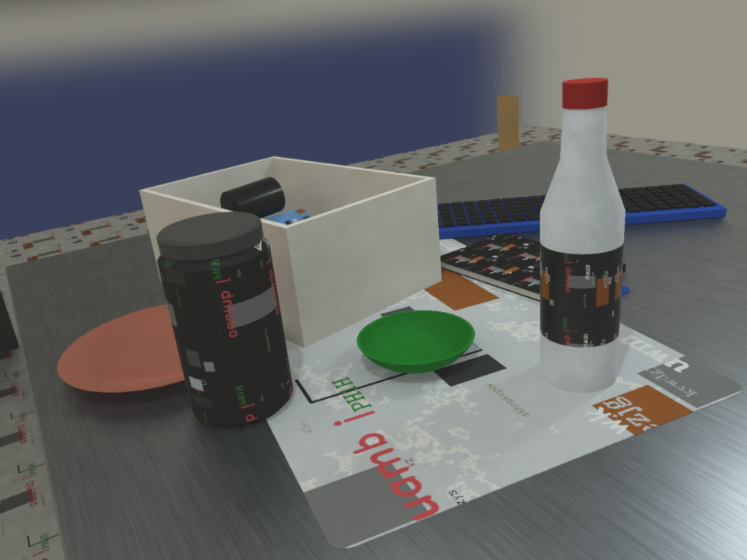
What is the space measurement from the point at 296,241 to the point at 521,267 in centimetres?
27.9

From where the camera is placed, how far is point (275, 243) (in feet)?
1.960

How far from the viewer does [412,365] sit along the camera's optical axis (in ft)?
1.718

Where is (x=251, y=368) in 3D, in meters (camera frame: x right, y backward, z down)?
(-0.091, -0.487, 0.066)

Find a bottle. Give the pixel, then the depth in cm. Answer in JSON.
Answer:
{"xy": [581, 250], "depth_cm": 46.2}

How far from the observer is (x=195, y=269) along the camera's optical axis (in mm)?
452

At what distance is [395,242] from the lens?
2.221ft

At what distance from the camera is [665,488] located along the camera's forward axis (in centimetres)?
40.0

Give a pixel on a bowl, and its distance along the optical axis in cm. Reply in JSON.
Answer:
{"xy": [415, 341], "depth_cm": 60.3}

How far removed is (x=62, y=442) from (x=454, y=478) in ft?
1.015

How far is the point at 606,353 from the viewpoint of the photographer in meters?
0.495

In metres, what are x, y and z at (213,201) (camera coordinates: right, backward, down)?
(-0.209, -0.850, -0.103)

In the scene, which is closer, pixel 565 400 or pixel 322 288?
pixel 565 400

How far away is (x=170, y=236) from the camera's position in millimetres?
466

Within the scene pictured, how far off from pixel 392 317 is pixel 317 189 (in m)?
0.294

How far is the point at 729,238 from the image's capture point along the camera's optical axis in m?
0.781

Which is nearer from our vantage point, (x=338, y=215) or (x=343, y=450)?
(x=343, y=450)

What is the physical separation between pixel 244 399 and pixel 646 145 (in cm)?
549.4

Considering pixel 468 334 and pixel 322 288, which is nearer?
pixel 468 334
